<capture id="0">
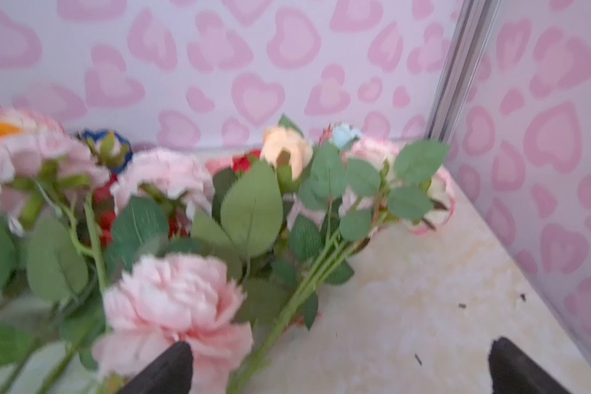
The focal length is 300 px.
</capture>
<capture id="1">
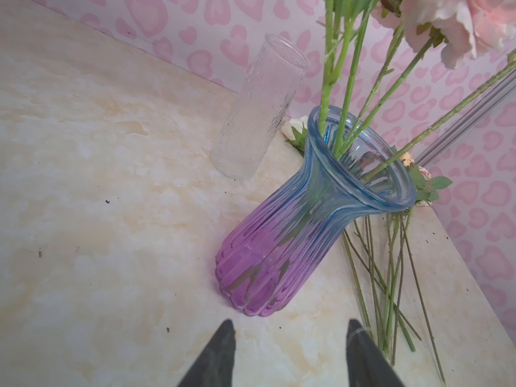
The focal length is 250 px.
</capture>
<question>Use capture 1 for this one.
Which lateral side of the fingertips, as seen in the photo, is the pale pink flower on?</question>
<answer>right</answer>
